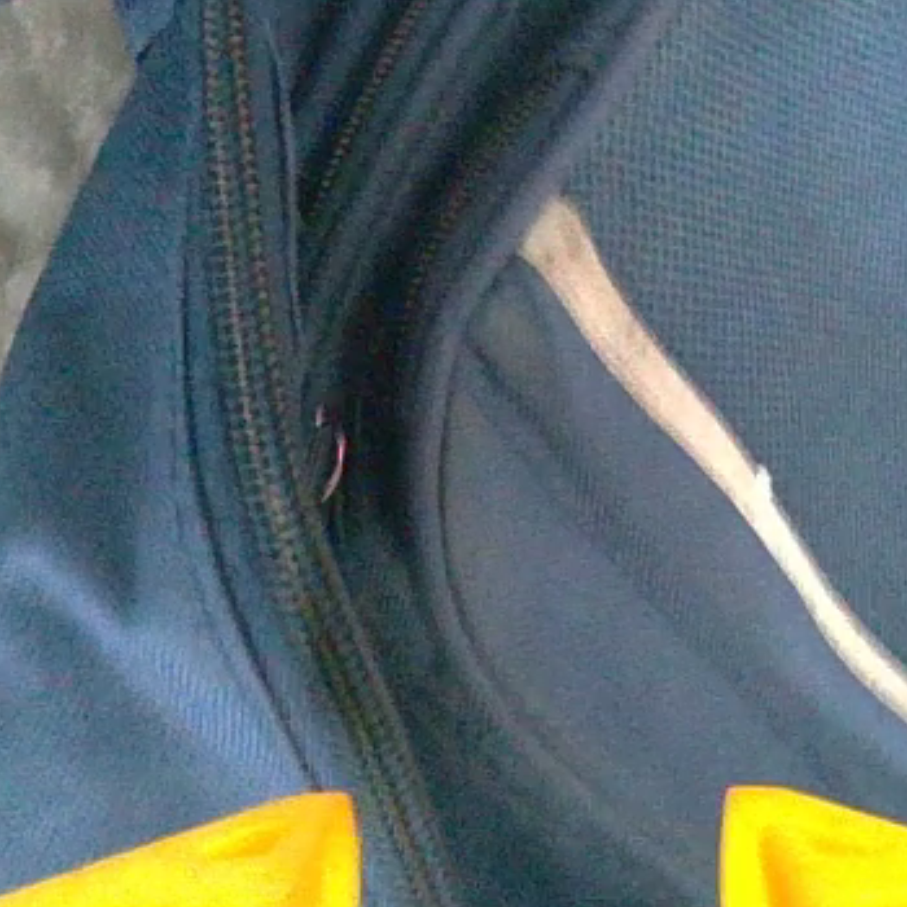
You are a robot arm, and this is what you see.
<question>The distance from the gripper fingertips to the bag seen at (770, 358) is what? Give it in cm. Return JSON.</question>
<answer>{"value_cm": 10.2}</answer>
